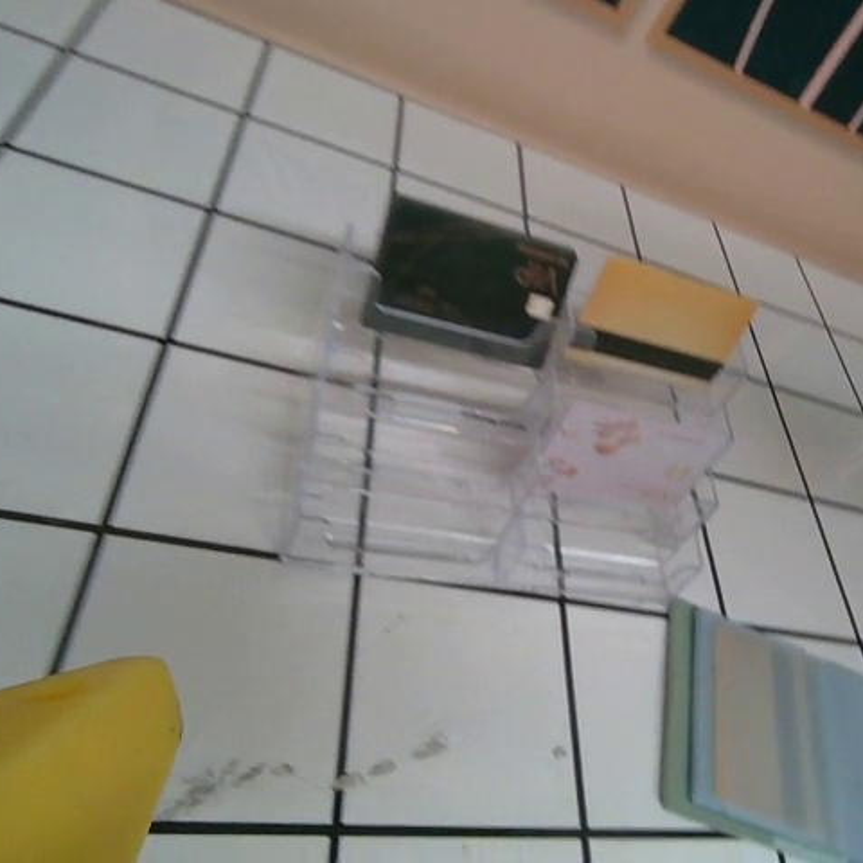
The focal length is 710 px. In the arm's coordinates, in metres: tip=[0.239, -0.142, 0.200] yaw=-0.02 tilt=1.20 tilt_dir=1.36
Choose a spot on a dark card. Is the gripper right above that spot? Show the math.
Dark card: pixel (468, 288)
Going straight down, the gripper lands: below the image
Gap right in the image ≈ 0.021 m
Gap up in the image ≈ 0.205 m
Image right, in the arm's axes = (cos(yaw), sin(yaw)) = (cos(-0.02), sin(-0.02)) = (1.000, -0.020)
Image up, in the arm's axes = (-sin(yaw), cos(yaw)) = (0.020, 1.000)
Move = gap right * image right + gap up * image up = 0.021 * (1.000, -0.020) + 0.205 * (0.020, 1.000) = (0.025, 0.205) m
Target = tip + move = (0.239, -0.142) + (0.025, 0.205) = (0.264, 0.063) m
Distance to move = sqrt(0.025^2 + 0.205^2) = 0.207 m
Lined up (within 0.02 m)? 0.207 >= 0.02, so no
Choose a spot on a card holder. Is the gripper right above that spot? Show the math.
Card holder: pixel (606, 538)
Going straight down, the gripper lands: below the image
Gap right in the image ≈ 0.142 m
Gap up in the image ≈ 0.166 m
Image right, in the arm's axes = (cos(yaw), sin(yaw)) = (cos(-0.02), sin(-0.02)) = (1.000, -0.020)
Image up, in the arm's axes = (-sin(yaw), cos(yaw)) = (0.020, 1.000)
Move = gap right * image right + gap up * image up = 0.142 * (1.000, -0.020) + 0.166 * (0.020, 1.000) = (0.145, 0.163) m
Target = tip + move = (0.239, -0.142) + (0.145, 0.163) = (0.384, 0.021) m
Distance to move = sqrt(0.145^2 + 0.163^2) = 0.218 m
Lined up (within 0.02 m)? 0.218 >= 0.02, so no
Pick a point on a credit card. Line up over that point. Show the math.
Credit card: pixel (664, 322)
Going straight down, the gripper lands: below the image
Gap right in the image ≈ 0.118 m
Gap up in the image ≈ 0.225 m
Image right, in the arm's axes = (cos(yaw), sin(yaw)) = (cos(-0.02), sin(-0.02)) = (1.000, -0.020)
Image up, in the arm's axes = (-sin(yaw), cos(yaw)) = (0.020, 1.000)
Move = gap right * image right + gap up * image up = 0.118 * (1.000, -0.020) + 0.225 * (0.020, 1.000) = (0.122, 0.223) m
Target = tip + move = (0.239, -0.142) + (0.122, 0.223) = (0.361, 0.081) m
Distance to move = sqrt(0.122^2 + 0.223^2) = 0.254 m
Lined up before the move (within 0.02 m)? 0.254 >= 0.02, so no
